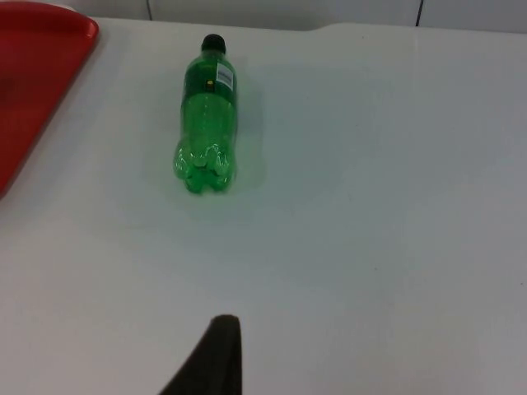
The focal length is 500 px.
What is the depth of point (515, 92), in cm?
61.4
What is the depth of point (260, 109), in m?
0.608
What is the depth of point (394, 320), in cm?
42.1
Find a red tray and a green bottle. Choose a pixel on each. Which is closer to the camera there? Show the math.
Red tray: at (46, 40), depth ≈ 71.3 cm
Green bottle: at (203, 158), depth ≈ 49.0 cm
Depths: 49.0 < 71.3
Closer: green bottle
